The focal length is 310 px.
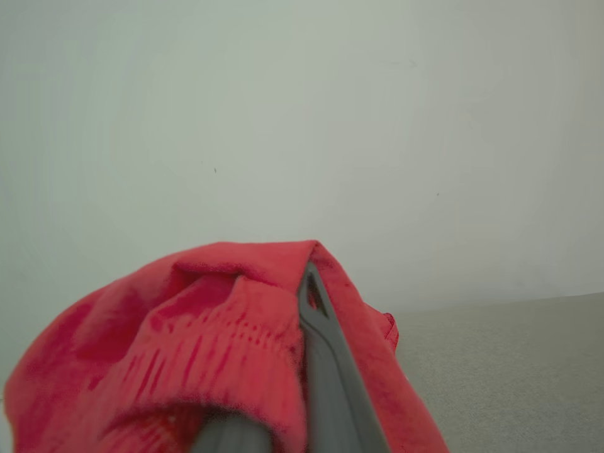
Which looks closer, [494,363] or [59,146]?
[494,363]

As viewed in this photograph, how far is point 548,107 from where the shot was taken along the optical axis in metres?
0.76

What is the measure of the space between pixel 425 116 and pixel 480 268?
44.0cm

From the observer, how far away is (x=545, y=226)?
0.84 metres

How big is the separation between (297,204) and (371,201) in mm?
178

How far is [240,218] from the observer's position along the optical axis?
2.252 feet

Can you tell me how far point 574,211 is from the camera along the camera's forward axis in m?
0.86

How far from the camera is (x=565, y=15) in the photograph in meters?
0.71

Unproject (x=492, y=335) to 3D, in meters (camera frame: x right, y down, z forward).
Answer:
(0.297, 0.170, 0.467)

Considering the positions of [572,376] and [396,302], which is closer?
[572,376]

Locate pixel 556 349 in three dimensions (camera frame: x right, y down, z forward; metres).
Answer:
(0.369, 0.177, 0.426)

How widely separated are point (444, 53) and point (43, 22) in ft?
2.56

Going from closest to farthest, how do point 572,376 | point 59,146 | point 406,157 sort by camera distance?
1. point 572,376
2. point 59,146
3. point 406,157

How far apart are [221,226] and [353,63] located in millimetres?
441

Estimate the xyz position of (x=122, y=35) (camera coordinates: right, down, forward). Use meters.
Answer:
(-0.329, -0.350, 0.575)

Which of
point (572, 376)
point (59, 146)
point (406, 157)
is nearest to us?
point (572, 376)

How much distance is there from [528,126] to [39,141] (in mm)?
1071

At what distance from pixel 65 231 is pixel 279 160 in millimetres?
465

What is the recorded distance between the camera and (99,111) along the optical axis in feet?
1.94

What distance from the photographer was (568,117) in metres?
0.78

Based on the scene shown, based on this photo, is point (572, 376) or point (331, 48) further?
point (331, 48)

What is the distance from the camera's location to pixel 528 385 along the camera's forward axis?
14.01 inches

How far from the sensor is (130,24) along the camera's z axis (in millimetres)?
574
